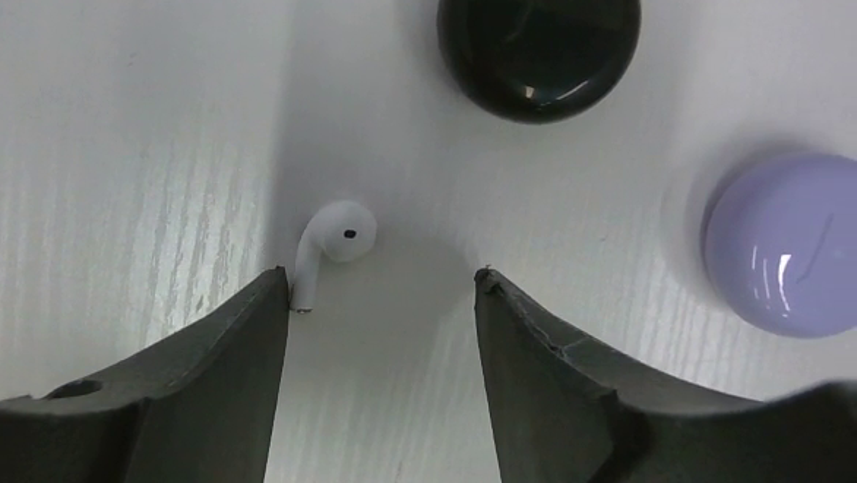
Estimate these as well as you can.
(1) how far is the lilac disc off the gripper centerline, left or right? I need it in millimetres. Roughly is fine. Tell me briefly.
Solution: That's 99 millimeters right.
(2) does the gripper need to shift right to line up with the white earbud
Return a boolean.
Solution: false
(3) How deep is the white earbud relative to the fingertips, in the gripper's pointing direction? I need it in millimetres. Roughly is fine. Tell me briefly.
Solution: Approximately 10 millimeters.
